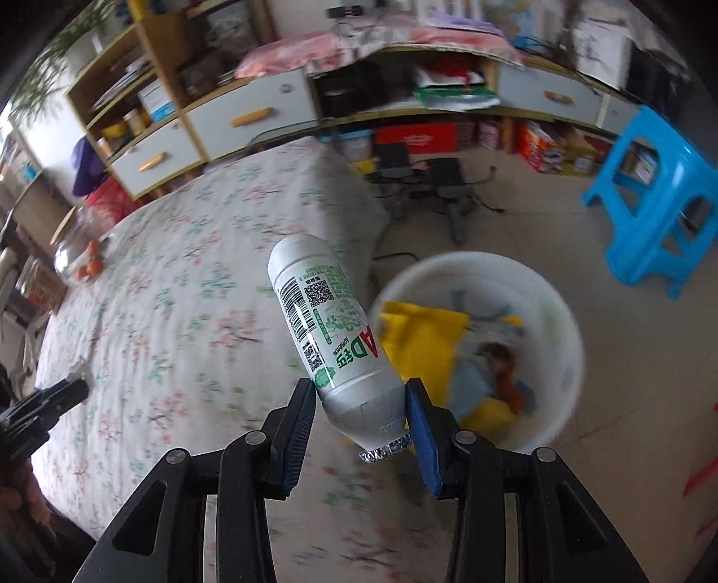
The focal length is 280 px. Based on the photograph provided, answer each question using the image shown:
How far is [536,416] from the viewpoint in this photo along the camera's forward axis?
8.21 inches

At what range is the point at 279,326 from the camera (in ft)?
0.72

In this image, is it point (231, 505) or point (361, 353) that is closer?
point (231, 505)

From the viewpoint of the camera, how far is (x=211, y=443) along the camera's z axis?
18.0cm

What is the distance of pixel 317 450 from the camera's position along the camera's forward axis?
0.17m

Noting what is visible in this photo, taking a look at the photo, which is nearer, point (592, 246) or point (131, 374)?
point (131, 374)

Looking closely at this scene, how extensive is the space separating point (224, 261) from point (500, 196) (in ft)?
2.49

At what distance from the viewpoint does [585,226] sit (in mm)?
602

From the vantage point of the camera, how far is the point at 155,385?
0.21 m

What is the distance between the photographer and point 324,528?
14.1 cm

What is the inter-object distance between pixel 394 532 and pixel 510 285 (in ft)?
0.78

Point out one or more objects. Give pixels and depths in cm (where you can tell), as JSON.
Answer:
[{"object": "blue plastic stool", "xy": [651, 197]}, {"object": "white trash bin", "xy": [557, 314], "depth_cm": 20.1}, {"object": "white plastic bottle", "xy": [328, 332], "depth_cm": 11.3}, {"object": "floor", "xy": [523, 224], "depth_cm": 63.1}]

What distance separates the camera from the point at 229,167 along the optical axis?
14.86 inches

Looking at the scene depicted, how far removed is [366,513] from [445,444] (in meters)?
0.12

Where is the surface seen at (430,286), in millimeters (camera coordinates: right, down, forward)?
(67, -28, 258)

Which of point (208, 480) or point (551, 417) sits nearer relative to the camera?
point (208, 480)

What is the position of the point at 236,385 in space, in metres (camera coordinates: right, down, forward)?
(-0.099, 0.055, 0.202)

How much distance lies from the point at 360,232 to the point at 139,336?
364mm
